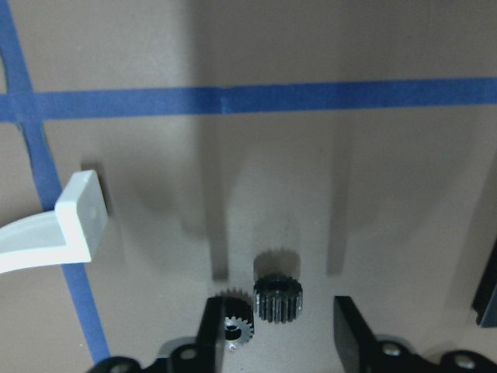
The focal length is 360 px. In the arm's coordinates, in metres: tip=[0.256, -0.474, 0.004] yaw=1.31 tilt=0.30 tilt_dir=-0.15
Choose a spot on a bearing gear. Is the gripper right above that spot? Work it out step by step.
Bearing gear: pixel (278, 299)
Going straight down, the gripper lands at: (278, 317)
Error right in the picture ~ 0.000 m
Error up in the picture ~ 0.012 m
Picture right, in the arm's axes = (cos(yaw), sin(yaw)) = (cos(1.31), sin(1.31)) = (0.258, 0.966)
Picture up, in the arm's axes = (-sin(yaw), cos(yaw)) = (-0.966, 0.258)
Move = error right * picture right + error up * picture up = 0.000 * (0.258, 0.966) + 0.012 * (-0.966, 0.258) = (-0.012, 0.003) m
Goal = tip + move = (0.256, -0.474) + (-0.012, 0.003) = (0.244, -0.471) m
Distance to move = sqrt((-0.012)**2 + 0.003**2) = 0.012 m
Lined up (within 0.02 m)? 0.012 < 0.02, so yes
